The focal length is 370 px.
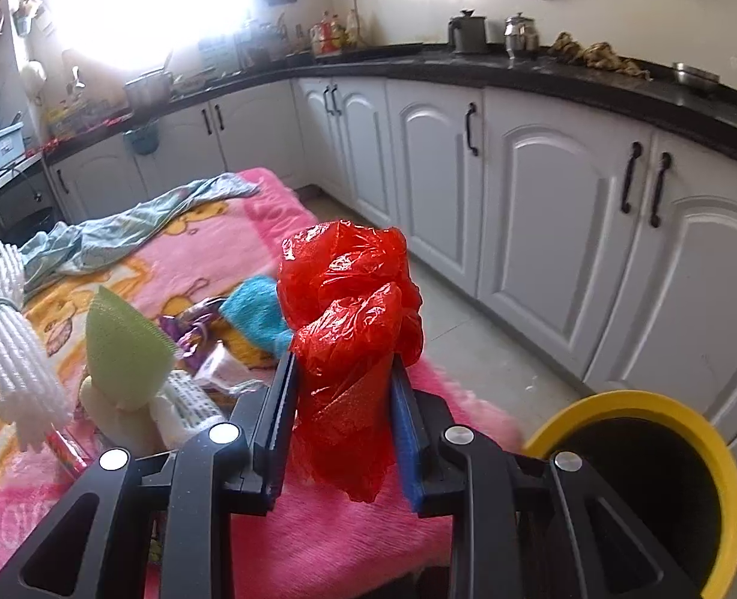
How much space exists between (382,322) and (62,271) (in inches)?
26.03

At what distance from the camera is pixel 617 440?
29.8 centimetres

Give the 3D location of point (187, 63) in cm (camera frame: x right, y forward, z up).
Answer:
(-101.7, 159.6, 134.0)

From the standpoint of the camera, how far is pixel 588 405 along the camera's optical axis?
0.943 ft

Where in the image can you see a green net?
[128, 352]

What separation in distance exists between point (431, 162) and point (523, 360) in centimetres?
60.6

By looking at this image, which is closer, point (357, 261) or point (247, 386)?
point (357, 261)

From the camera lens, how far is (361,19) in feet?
5.47

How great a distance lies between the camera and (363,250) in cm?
15.1

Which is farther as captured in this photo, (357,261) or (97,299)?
(97,299)

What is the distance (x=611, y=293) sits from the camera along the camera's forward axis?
60.5 centimetres

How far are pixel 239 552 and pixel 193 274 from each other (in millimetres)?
361

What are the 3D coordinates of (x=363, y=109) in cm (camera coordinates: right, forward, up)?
(-1.0, 113.8, 64.6)

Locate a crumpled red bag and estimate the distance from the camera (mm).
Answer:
[351,310], 124 mm

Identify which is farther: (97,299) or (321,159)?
(321,159)

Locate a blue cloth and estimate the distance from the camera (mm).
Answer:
(253, 313), 329 mm

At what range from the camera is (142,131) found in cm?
127.5

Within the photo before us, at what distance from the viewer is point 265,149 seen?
1.66 meters

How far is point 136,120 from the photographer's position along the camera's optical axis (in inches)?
50.09

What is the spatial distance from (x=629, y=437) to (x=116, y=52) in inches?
95.88

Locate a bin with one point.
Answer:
(700, 425)
